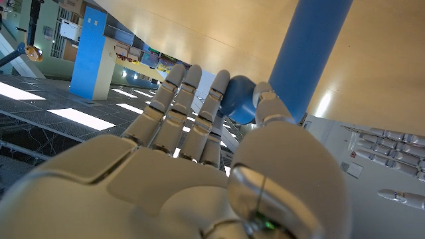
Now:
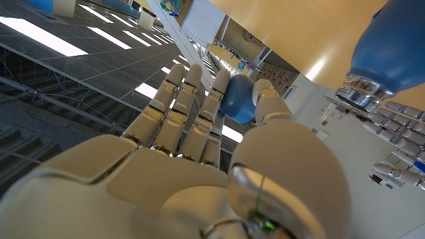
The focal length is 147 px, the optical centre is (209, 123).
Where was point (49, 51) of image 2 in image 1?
[86, 128]
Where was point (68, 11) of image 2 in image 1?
[103, 95]
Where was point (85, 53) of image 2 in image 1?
[114, 125]
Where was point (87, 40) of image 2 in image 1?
[116, 114]
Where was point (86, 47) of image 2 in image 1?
[115, 120]
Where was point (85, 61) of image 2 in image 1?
[113, 131]
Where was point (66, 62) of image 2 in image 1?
[98, 135]
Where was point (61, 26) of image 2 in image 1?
[97, 108]
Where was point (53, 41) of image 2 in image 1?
[90, 120]
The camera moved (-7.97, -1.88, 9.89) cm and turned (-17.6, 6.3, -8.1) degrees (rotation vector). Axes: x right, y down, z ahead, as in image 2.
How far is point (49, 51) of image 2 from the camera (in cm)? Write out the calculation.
Same point in image 1: (86, 128)
Lens distortion: small, but non-square pixels can throw off triangulation
Depth ≈ 275.8 cm
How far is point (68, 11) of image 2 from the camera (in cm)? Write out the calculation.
Same point in image 1: (103, 95)
Lens distortion: small, but non-square pixels can throw off triangulation
Depth ≈ 460.6 cm
